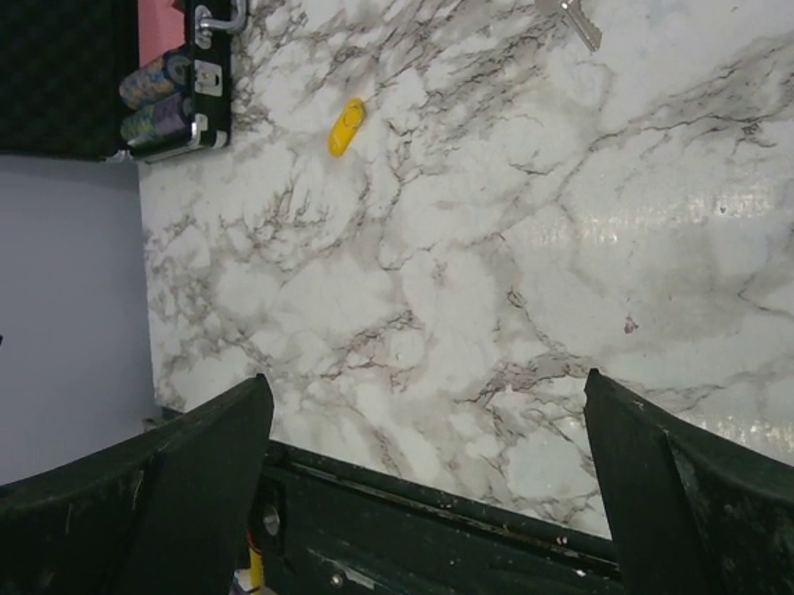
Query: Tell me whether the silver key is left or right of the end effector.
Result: Right
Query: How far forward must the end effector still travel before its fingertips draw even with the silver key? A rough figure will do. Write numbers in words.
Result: Twenty-two centimetres
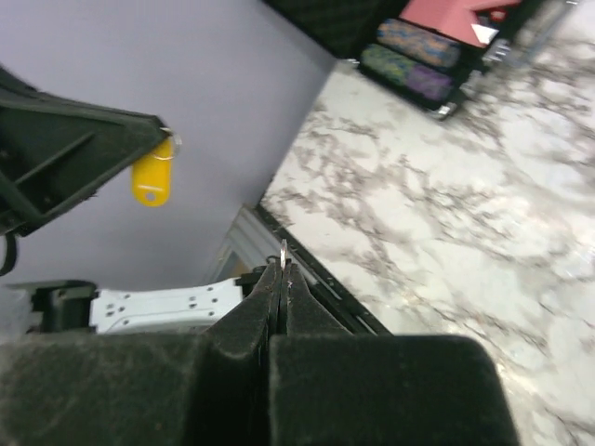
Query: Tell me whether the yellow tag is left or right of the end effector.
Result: Left
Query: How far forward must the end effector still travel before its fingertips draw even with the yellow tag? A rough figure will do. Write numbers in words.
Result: Eight centimetres
